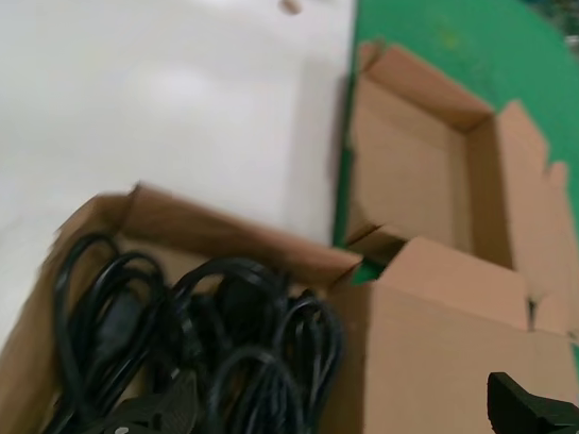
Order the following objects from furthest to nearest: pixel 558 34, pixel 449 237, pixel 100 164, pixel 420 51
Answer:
pixel 558 34
pixel 420 51
pixel 449 237
pixel 100 164

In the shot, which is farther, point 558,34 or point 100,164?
point 558,34

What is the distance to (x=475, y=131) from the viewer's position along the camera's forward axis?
21.17 inches

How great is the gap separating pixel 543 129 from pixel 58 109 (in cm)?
71.4

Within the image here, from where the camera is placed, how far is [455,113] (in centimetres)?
52.9

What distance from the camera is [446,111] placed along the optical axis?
0.53 meters

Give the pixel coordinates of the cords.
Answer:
(234,335)

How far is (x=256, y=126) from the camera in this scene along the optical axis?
408 mm

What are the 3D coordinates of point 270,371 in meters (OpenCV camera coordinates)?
(-0.012, 0.095, 0.258)

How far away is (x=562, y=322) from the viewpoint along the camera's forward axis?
400 mm

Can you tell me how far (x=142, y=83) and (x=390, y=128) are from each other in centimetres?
27.7

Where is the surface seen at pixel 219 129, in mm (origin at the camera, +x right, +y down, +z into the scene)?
(-64, -81, 387)

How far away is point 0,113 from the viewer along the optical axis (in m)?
0.31

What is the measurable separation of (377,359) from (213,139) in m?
0.23

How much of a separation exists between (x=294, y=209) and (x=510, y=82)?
538mm

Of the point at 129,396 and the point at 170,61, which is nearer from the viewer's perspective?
the point at 129,396

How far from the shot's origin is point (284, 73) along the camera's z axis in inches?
17.87

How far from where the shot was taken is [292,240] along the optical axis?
307 mm
